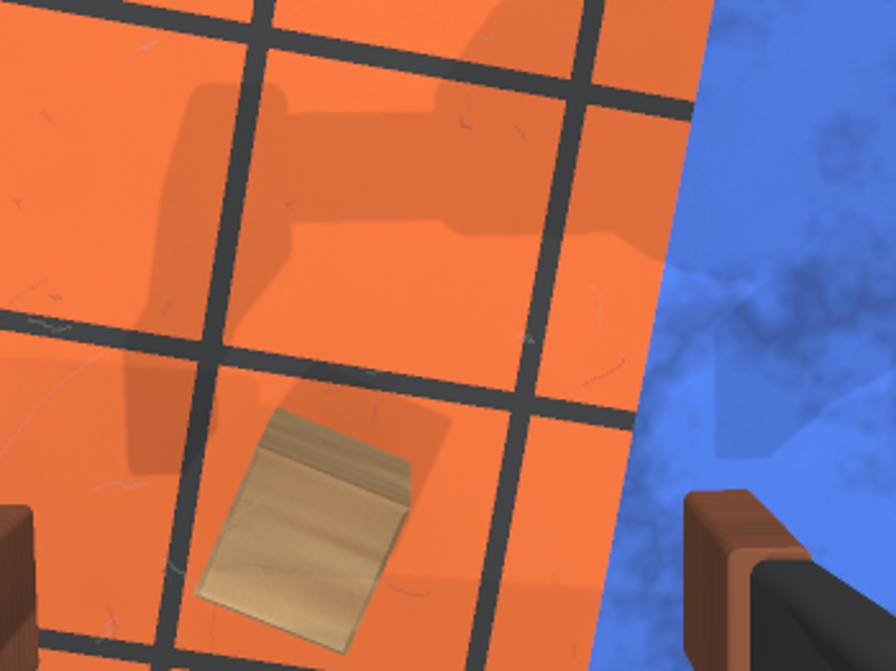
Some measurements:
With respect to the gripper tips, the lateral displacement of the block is one centimetre left.
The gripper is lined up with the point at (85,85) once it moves five centimetres left and seven centimetres up.
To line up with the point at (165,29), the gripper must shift left.
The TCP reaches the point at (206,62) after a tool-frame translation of three centimetres left, eight centimetres up and five centimetres forward.
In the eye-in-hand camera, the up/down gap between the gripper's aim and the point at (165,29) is eight centimetres up.
